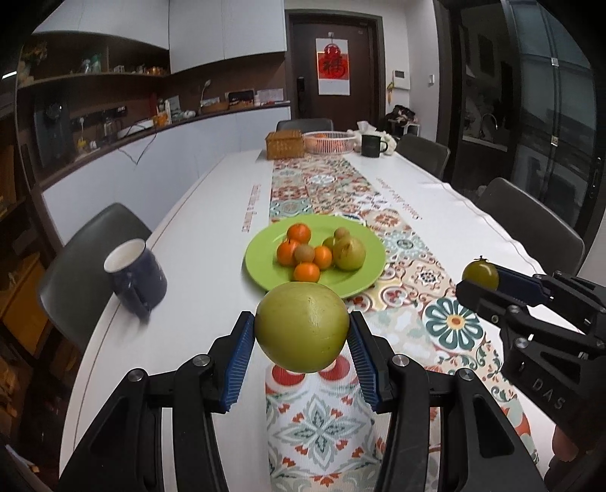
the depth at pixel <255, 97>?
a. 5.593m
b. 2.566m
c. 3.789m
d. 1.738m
d. 1.738m
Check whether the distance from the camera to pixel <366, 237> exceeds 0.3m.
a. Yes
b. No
a. Yes
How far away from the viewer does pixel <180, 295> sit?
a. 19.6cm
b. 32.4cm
b. 32.4cm
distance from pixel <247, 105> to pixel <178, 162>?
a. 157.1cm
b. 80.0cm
b. 80.0cm
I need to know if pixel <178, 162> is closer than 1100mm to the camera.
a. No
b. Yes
a. No
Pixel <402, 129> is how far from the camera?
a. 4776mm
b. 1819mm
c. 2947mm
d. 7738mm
b. 1819mm
